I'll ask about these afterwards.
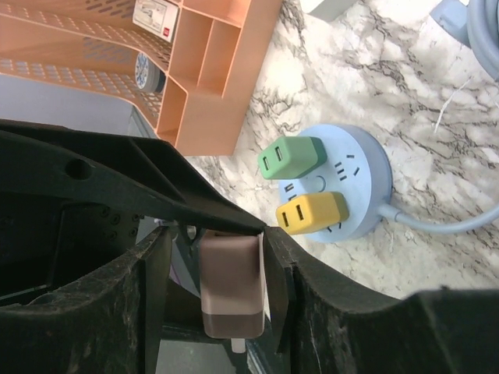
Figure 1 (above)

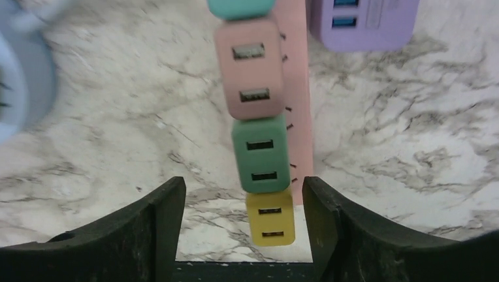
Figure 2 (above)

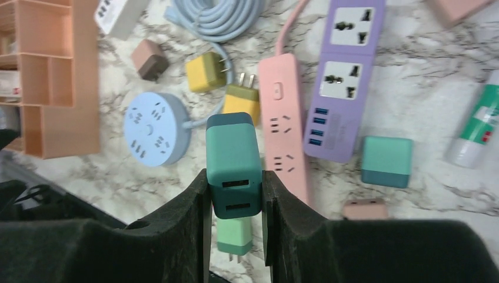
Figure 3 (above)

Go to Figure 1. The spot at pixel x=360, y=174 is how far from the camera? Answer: Approx. 27.6 centimeters.
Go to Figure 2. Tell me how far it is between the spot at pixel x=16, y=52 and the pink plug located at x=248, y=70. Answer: Approx. 14.2 centimeters.
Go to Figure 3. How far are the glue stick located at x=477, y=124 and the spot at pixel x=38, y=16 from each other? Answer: Approx. 60.6 centimeters.
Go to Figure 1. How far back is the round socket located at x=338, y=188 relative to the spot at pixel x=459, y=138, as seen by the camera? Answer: Approx. 4.9 centimeters.
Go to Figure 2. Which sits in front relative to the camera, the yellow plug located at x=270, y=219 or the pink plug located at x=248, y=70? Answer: The pink plug.
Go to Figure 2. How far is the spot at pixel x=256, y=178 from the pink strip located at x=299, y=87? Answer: Approx. 6.0 centimeters.
